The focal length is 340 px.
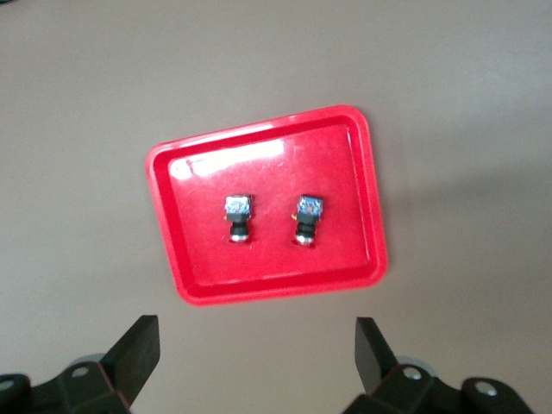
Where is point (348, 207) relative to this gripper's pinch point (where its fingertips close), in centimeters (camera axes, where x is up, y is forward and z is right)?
(6.7, 34.0, 11.6)

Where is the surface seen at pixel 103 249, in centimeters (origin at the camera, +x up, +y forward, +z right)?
(-6.8, 57.7, -30.5)

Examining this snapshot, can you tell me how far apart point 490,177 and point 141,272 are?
0.568 metres

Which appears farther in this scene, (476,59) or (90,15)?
(90,15)

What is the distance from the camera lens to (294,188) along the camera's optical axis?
51.0 centimetres

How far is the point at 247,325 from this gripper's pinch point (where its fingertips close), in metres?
0.426

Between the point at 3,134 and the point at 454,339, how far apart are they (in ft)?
2.663

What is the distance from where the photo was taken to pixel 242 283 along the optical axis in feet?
1.799

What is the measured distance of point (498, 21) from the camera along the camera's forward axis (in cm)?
43.1

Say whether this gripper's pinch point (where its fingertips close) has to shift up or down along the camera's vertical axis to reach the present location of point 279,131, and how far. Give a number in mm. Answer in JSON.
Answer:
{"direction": "up", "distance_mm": 176}

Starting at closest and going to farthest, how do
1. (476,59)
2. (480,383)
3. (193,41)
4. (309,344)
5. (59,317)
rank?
(480,383) < (476,59) < (193,41) < (309,344) < (59,317)

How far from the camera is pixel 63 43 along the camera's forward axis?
1.692 feet

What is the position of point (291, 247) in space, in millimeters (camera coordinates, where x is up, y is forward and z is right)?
(-58, 529, 20)

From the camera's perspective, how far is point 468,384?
3.90 inches

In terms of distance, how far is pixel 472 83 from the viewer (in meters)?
0.450

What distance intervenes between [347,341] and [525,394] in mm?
287

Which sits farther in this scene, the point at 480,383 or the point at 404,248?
the point at 404,248

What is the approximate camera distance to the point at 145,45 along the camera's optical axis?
499 mm

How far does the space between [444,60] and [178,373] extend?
66.4cm

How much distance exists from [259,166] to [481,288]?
0.385 metres

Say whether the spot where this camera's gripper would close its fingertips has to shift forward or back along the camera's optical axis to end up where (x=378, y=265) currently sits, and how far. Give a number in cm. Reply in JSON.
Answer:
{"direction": "forward", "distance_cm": 32.6}

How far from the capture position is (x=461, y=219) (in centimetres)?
48.6

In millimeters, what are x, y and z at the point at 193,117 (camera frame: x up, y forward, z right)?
(142, 511, -130)

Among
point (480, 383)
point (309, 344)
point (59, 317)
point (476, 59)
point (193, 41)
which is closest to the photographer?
point (480, 383)

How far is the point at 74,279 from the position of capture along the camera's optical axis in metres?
0.596

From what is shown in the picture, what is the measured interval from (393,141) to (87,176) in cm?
49.2

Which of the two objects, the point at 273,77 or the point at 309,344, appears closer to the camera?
the point at 273,77
